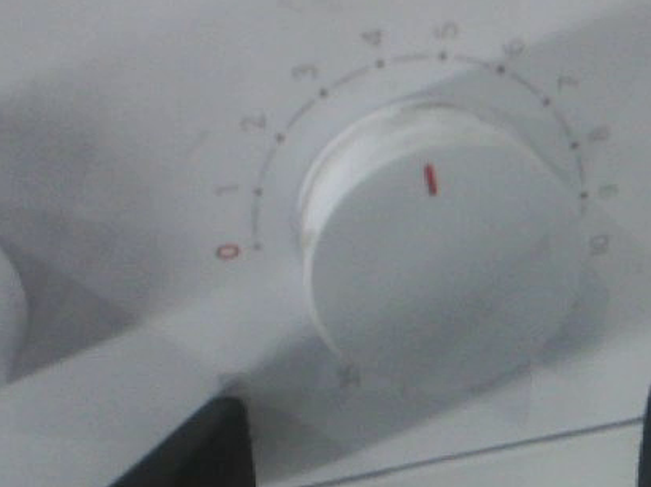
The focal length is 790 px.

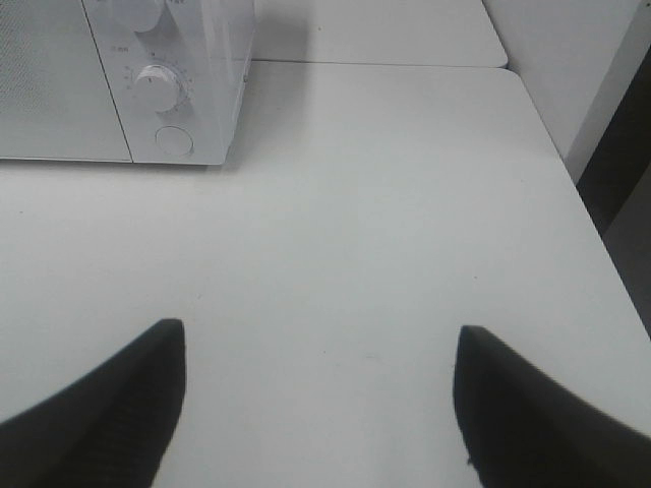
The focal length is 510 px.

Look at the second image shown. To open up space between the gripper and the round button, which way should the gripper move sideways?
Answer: Right
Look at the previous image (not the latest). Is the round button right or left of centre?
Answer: Right
